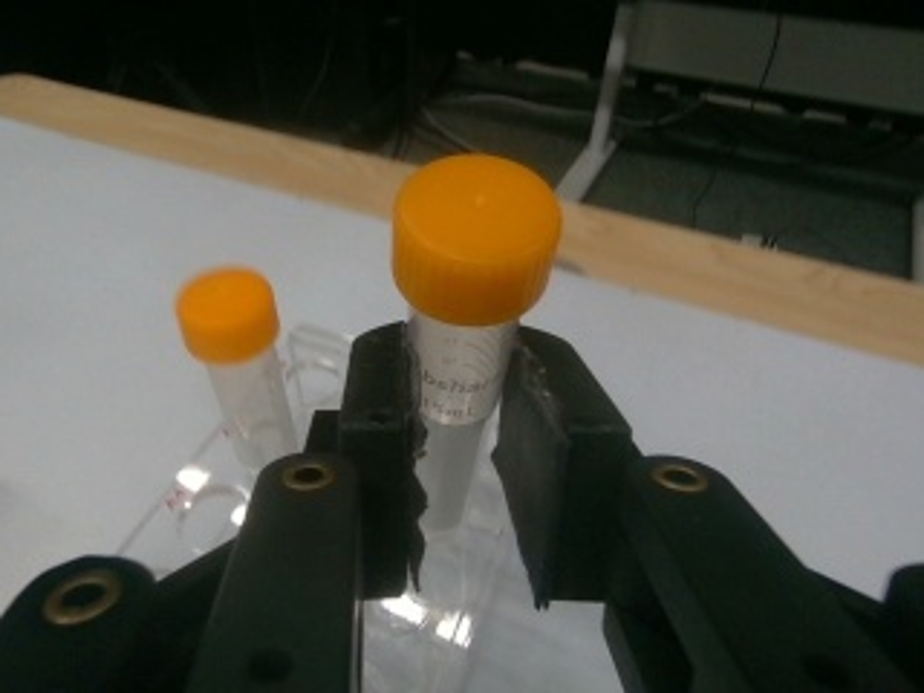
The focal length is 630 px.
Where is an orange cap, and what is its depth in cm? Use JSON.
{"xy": [477, 209], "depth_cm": 6.4}
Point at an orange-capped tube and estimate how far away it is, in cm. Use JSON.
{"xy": [226, 301], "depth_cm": 13.1}
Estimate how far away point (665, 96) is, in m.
1.830
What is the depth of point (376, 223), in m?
0.365
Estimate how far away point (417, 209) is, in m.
0.064
